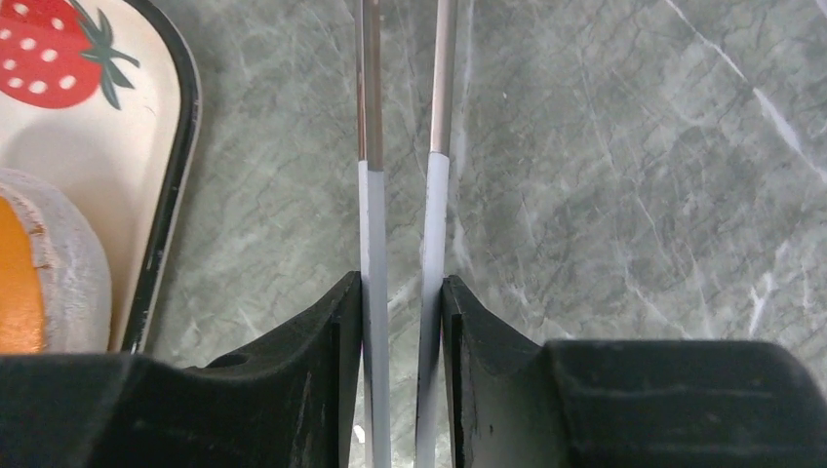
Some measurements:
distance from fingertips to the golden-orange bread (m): 0.12
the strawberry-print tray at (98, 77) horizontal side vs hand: left
